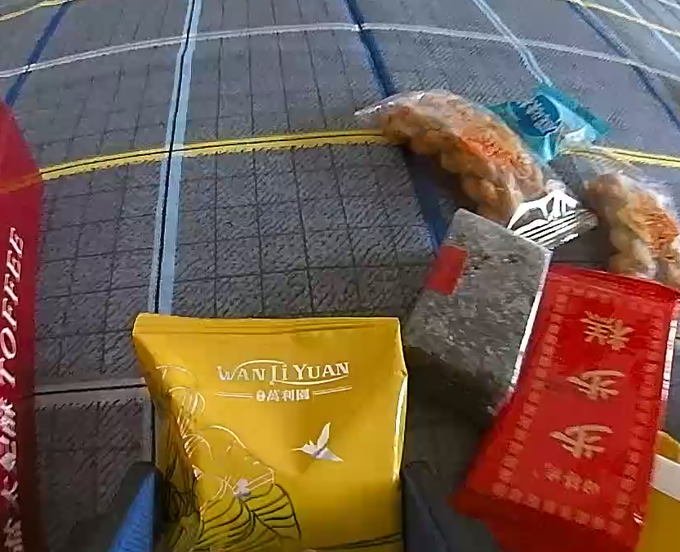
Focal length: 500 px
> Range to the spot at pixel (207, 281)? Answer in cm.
Close to 16.8 centimetres.
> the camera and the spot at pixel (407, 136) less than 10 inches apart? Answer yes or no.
yes
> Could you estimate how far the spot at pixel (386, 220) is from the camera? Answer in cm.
Roughly 19.0 centimetres.
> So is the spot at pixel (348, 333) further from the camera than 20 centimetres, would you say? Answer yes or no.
no
